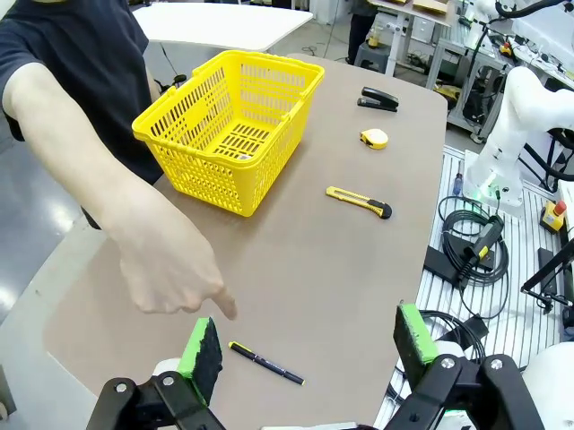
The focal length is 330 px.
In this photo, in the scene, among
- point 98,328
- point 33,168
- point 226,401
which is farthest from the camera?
point 33,168

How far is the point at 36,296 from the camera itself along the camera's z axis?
1368 mm

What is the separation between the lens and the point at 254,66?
707 millimetres

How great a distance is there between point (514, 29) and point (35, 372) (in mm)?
4159

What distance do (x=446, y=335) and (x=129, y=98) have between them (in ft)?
2.833

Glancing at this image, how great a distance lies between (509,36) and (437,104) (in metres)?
2.270

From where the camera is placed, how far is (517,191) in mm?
826

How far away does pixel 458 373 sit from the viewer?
8.3cm

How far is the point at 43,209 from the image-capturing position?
1.796m

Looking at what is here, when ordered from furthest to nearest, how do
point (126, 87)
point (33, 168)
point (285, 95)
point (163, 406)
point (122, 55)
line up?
1. point (33, 168)
2. point (285, 95)
3. point (126, 87)
4. point (122, 55)
5. point (163, 406)

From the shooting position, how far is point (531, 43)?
1944 millimetres

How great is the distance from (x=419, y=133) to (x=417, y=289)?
0.478 m

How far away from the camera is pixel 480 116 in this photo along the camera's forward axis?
7.018 ft

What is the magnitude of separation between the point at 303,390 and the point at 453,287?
0.471 metres

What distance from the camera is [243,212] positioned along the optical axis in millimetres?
614

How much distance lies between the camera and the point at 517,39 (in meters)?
2.029

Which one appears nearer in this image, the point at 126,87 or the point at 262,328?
the point at 262,328

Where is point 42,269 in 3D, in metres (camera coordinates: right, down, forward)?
(-1.380, 0.295, 1.469)

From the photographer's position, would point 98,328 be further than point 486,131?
No

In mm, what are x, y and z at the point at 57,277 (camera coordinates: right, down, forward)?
(-1237, 326, 1444)

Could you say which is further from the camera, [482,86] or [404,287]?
[482,86]

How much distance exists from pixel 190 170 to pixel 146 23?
4.585ft

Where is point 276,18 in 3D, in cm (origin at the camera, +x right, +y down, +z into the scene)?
(-4.2, -97.3, 138.4)
